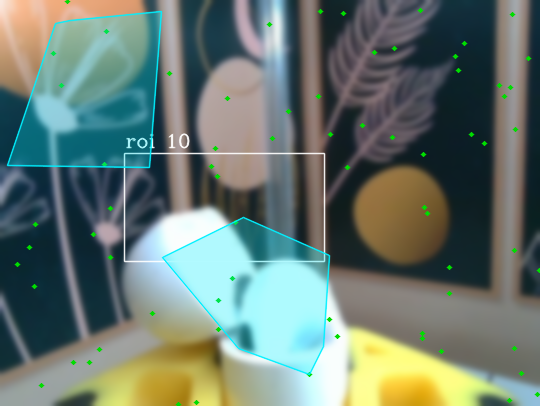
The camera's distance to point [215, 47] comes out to twenty-nine inches.
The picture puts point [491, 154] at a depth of twenty-five inches.
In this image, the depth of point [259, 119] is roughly thirty-three inches.
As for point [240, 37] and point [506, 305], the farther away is point [240, 37].
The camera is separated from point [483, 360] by twenty-seven inches.
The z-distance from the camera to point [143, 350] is twenty-five inches.
